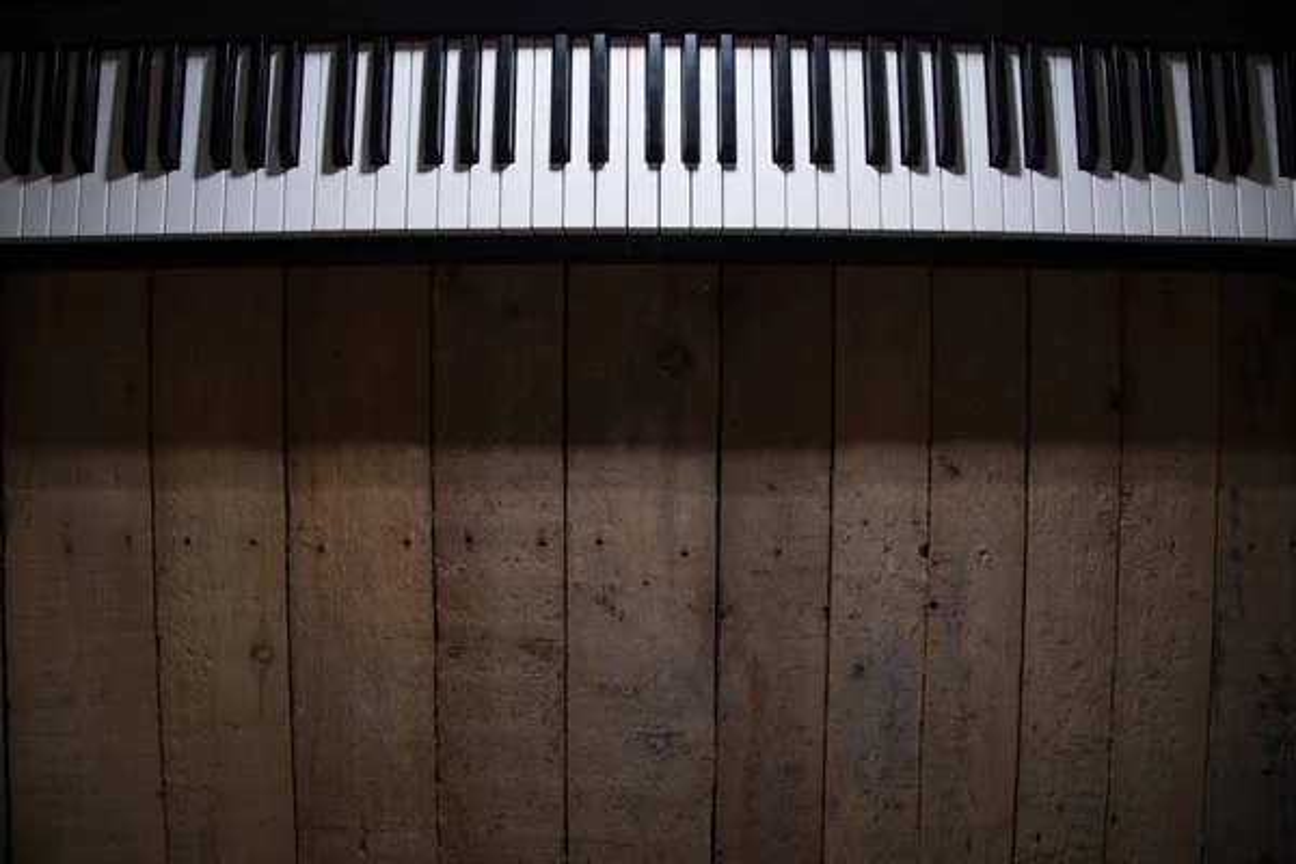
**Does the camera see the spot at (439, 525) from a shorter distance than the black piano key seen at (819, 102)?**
no

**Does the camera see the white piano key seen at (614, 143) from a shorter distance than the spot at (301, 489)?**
yes

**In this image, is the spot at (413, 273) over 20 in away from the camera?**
yes

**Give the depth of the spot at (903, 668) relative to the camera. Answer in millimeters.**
715

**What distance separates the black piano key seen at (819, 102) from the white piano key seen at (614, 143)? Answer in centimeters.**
15.6

